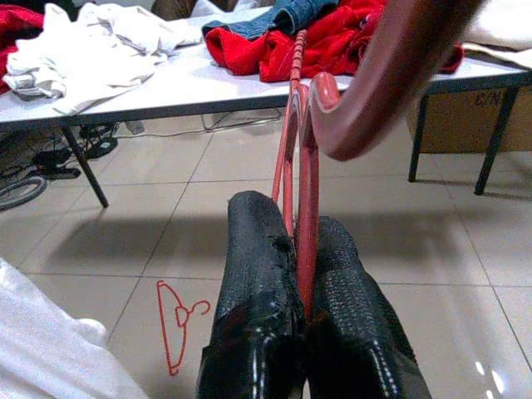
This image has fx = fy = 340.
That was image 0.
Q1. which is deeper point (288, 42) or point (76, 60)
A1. Point (76, 60).

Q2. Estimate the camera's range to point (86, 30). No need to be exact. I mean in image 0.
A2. 664mm.

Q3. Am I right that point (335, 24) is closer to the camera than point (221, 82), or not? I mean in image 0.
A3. Yes.

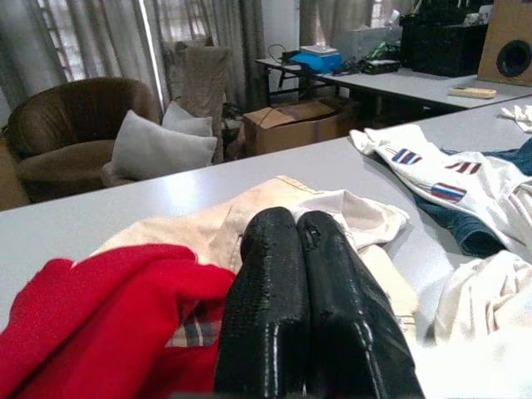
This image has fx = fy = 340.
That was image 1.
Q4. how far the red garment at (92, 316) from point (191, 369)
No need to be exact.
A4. 77mm.

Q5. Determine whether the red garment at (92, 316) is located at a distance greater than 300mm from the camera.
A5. No.

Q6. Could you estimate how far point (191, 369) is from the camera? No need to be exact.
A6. 225mm.

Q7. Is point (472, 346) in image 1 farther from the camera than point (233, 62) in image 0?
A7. No.

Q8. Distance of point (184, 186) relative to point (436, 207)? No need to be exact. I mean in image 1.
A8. 415mm.

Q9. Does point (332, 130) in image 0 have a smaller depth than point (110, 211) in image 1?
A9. Yes.

